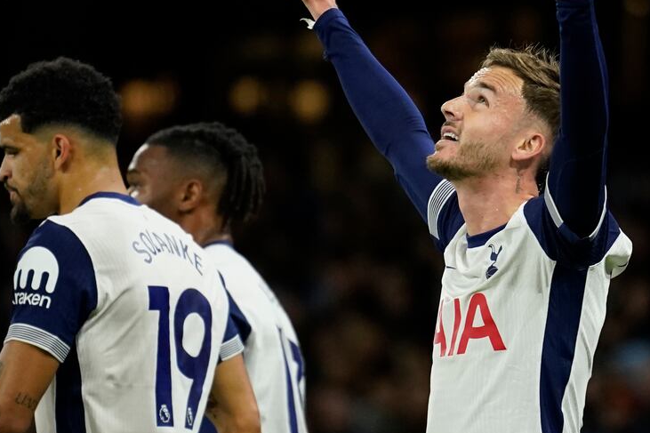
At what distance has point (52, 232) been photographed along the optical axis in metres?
10.9

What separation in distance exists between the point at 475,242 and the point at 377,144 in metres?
1.58

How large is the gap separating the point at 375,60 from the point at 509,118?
160 cm

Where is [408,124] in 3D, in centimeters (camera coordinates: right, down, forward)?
(25, -28, 1193)

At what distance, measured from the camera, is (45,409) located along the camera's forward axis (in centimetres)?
1102

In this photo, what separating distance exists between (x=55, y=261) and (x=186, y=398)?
68 centimetres

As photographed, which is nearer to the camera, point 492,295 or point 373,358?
point 492,295

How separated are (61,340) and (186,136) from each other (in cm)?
344

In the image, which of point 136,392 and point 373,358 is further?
point 373,358

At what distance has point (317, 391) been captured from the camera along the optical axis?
3209 centimetres

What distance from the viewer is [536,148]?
1083 centimetres

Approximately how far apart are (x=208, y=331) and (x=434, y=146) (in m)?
0.94

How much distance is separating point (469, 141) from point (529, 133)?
185mm

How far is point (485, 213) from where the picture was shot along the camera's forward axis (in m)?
10.8

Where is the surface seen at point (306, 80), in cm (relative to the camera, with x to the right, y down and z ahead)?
(-22, -158, 4556)

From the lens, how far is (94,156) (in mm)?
11458

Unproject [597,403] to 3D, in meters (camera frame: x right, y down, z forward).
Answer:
(1.95, 1.33, 27.89)

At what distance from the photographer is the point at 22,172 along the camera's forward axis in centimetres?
1137

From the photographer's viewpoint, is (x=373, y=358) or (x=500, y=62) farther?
(x=373, y=358)

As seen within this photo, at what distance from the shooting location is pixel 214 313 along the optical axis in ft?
37.7

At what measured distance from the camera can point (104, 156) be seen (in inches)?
452
